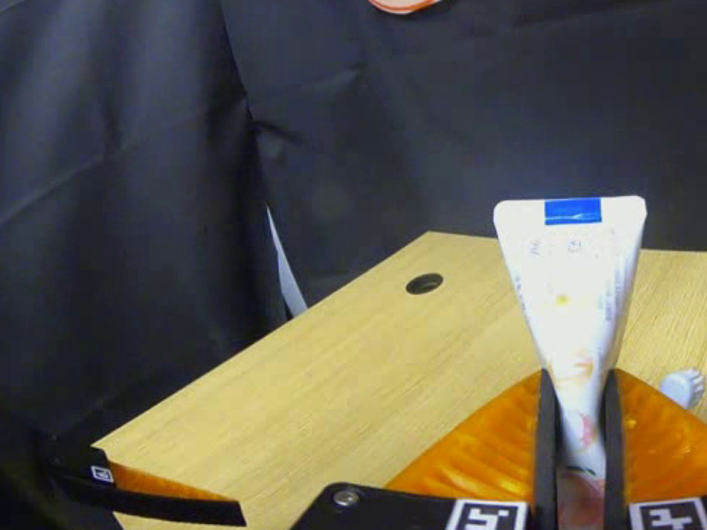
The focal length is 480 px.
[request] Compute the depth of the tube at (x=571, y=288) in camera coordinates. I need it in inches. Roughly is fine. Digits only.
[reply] 5
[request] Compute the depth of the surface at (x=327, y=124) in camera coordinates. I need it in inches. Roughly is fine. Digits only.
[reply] 31
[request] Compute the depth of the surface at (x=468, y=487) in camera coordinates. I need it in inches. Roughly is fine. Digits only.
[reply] 4
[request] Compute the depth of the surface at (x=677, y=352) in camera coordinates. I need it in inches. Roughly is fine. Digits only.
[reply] 11
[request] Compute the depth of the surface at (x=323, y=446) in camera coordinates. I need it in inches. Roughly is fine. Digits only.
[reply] 16
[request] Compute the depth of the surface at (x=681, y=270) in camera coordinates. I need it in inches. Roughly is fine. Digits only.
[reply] 15
